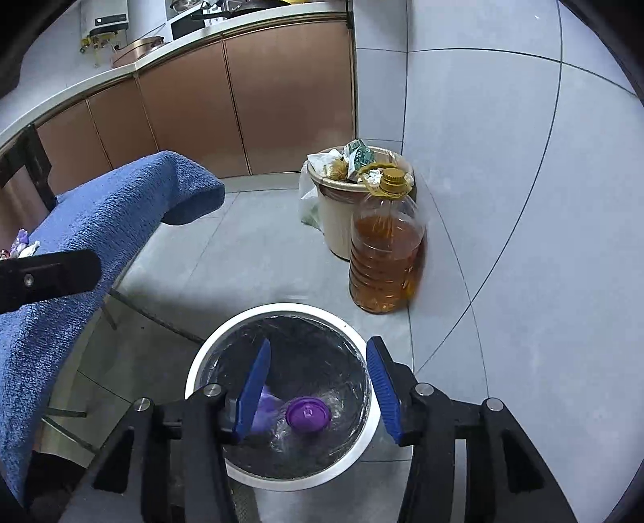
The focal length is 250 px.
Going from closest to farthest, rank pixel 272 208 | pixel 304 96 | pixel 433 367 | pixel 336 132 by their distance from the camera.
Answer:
pixel 433 367
pixel 304 96
pixel 336 132
pixel 272 208

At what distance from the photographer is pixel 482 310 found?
0.801 ft

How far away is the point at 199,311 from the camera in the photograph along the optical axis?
666mm

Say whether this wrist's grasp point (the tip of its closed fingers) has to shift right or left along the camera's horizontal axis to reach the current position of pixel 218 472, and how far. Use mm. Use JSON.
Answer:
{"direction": "left", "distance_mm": 25}

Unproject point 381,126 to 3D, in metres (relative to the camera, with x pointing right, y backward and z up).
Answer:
(0.192, -0.626, 0.463)

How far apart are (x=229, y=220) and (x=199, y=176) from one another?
2.033 feet

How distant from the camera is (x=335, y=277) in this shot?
28.11 inches

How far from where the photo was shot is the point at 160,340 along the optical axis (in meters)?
0.607

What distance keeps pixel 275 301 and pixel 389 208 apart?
1.258 ft

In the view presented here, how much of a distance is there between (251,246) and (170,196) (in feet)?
1.679

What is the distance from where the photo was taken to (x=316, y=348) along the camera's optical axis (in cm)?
38.5

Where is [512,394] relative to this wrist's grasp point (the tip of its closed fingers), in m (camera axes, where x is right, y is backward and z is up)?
(0.180, -0.028, -0.070)

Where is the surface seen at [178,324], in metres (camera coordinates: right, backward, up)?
(-0.413, -0.641, -0.131)

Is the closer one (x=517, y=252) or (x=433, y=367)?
(x=517, y=252)

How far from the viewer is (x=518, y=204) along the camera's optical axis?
16.8 centimetres

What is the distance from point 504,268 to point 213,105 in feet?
3.454

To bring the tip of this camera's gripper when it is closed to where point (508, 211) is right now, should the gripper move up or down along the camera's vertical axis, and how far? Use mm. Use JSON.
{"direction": "up", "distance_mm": 106}

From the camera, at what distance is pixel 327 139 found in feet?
2.761

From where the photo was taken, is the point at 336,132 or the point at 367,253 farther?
the point at 336,132

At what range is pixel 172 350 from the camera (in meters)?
0.586

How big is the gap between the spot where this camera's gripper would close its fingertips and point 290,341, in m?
0.266

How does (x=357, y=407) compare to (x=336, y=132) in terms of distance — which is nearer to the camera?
(x=357, y=407)

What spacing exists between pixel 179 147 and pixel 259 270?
73.6cm

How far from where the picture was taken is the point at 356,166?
584 mm

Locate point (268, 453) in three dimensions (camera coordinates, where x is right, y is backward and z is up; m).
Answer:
(-0.076, -0.305, -0.265)

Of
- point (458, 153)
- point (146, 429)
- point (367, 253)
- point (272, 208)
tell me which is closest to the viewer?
point (146, 429)

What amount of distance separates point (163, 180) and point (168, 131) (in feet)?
2.791
